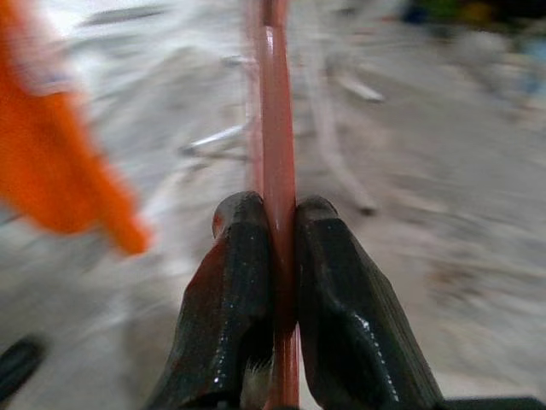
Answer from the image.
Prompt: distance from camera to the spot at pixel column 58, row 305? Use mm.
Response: Estimated at 805 mm.

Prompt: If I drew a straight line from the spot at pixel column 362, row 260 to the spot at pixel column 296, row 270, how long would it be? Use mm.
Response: Around 16 mm.

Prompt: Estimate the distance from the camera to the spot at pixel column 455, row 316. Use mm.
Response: 888 mm, roughly.

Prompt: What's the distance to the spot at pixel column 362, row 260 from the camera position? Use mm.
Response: Estimated at 66 mm.

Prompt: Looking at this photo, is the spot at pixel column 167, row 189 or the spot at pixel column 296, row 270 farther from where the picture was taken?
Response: The spot at pixel column 167, row 189 is more distant.

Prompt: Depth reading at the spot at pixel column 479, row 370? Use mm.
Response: 824 mm or so.

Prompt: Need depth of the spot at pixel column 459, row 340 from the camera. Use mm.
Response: Close to 853 mm.

